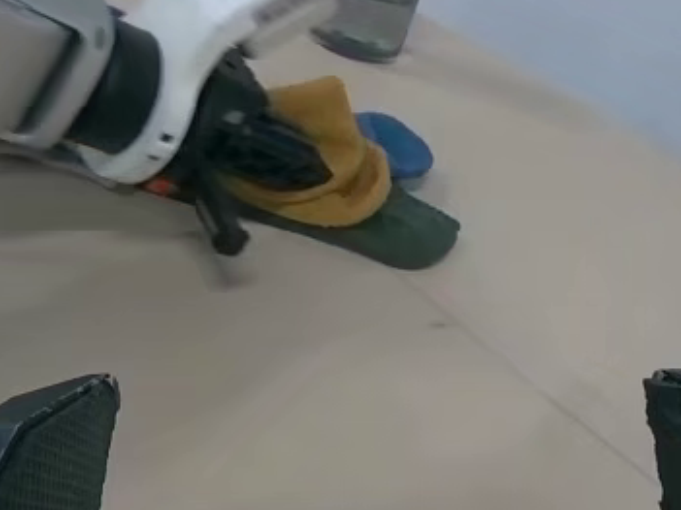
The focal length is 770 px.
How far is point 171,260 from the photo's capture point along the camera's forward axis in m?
0.321

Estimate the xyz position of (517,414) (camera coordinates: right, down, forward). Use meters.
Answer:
(0.070, 0.064, 0.304)

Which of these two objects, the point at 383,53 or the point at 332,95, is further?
the point at 383,53

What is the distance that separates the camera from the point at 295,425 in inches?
10.26

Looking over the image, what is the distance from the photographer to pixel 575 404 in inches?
12.61

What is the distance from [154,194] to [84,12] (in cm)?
11.0

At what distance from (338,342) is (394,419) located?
45 mm

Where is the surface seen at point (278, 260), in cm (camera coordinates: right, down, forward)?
(-2.9, 0.3, 34.6)

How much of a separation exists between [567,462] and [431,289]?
10.8cm

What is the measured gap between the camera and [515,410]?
30.6 cm

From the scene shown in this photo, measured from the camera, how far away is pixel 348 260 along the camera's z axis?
0.364m

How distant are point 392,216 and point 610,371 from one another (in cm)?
12.6

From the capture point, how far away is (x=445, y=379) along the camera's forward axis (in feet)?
1.014

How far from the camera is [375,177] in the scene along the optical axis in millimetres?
372

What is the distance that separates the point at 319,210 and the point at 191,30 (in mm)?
110

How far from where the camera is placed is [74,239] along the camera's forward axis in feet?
1.028

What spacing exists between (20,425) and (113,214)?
27.6cm

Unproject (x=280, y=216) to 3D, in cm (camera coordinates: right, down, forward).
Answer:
(-3.0, -1.8, 37.6)

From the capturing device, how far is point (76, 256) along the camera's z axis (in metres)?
0.304
